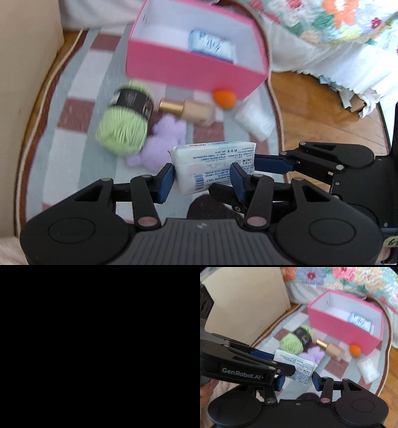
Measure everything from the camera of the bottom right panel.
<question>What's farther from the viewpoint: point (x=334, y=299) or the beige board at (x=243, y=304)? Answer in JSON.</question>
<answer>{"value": "point (x=334, y=299)"}</answer>
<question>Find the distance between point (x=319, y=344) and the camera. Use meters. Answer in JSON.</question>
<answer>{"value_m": 0.320}</answer>
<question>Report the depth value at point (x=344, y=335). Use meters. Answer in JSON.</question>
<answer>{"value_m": 0.298}</answer>
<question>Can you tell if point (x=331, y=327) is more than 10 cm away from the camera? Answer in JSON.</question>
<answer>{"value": true}</answer>
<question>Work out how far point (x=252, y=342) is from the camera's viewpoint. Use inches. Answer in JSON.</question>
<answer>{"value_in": 15.8}</answer>
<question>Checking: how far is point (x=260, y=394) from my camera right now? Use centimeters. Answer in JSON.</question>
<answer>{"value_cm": 26.9}</answer>
